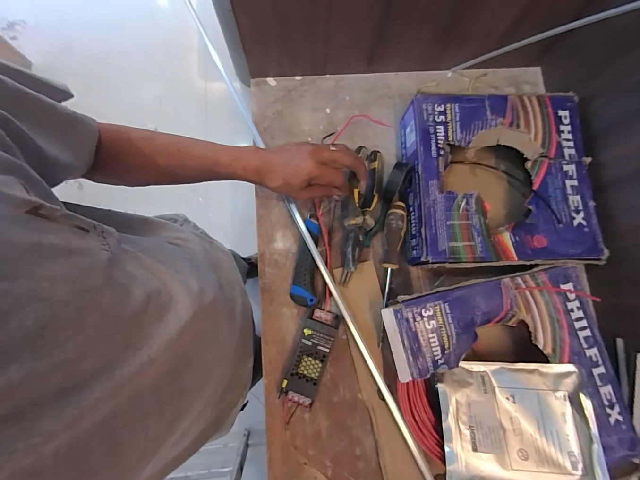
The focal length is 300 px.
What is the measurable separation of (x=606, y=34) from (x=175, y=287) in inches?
28.30

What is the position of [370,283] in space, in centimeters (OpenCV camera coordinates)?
(8.2, 7.0, 47.7)

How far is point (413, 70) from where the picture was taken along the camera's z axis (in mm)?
538

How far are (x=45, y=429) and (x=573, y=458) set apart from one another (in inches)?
20.89

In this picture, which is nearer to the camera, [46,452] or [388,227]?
[46,452]

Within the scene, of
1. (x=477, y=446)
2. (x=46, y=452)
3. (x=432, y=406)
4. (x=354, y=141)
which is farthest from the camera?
(x=354, y=141)

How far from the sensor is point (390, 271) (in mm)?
479

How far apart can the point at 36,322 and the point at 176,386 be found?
14.7 cm

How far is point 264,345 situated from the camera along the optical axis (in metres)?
0.456

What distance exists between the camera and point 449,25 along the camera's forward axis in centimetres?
46.7

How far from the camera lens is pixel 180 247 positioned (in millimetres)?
480

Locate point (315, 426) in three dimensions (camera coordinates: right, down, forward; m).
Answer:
(-0.006, 0.279, 0.442)

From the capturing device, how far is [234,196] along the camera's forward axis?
1434 millimetres

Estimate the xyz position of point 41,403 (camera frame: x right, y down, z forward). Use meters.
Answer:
(-0.166, 0.097, 0.177)

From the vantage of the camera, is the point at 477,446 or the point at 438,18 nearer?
the point at 477,446

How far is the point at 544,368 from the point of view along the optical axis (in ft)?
1.313

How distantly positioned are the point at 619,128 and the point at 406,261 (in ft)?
1.202

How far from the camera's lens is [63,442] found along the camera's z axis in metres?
0.183

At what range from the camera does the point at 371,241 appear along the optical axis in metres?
0.485

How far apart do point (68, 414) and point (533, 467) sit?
489 mm

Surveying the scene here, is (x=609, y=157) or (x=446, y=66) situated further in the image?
(x=446, y=66)

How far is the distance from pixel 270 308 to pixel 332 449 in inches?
8.87

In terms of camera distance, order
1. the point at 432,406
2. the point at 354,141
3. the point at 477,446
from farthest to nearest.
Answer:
the point at 354,141
the point at 432,406
the point at 477,446
